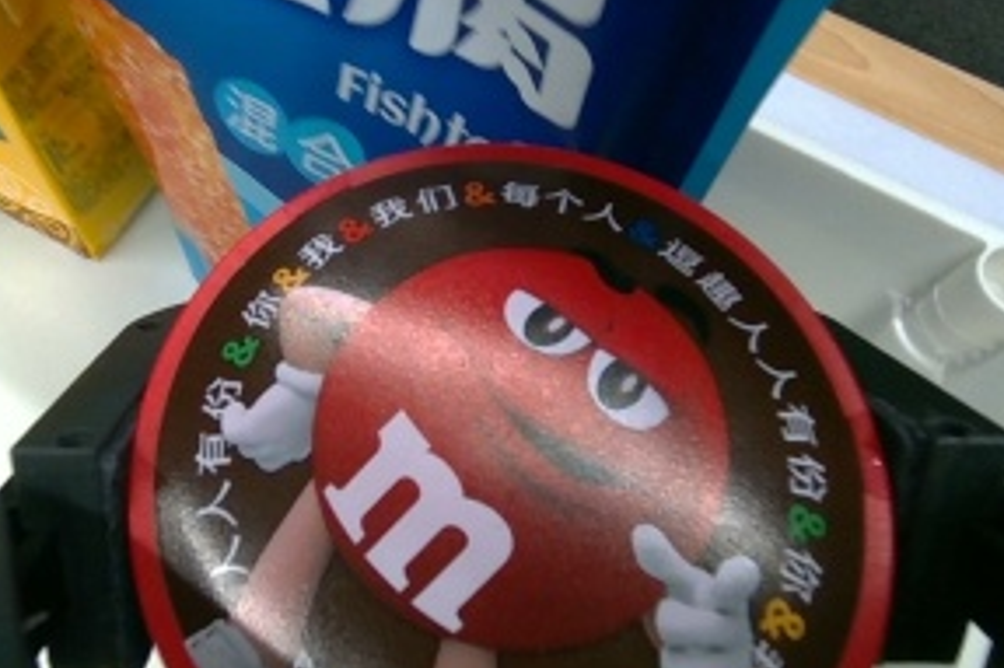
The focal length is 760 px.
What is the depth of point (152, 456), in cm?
7.0
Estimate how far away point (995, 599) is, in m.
0.067
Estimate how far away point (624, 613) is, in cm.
6.5
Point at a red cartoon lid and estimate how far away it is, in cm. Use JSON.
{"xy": [508, 480], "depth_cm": 6.9}
